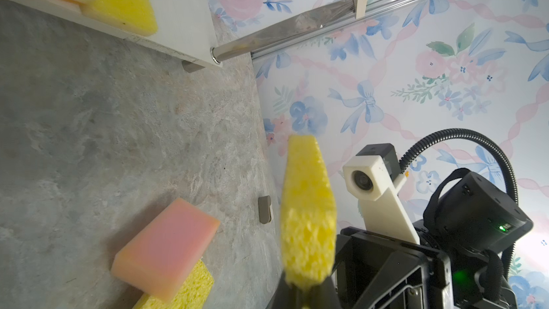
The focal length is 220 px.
For someone behind the camera facing the same way, is the tan-yellow sponge seen at 183,308 on their left-hand side?
Yes.

When listing objects in order starting from the image's right edge, does the pink sponge seen at 158,257 come after or before the gripper?
After.

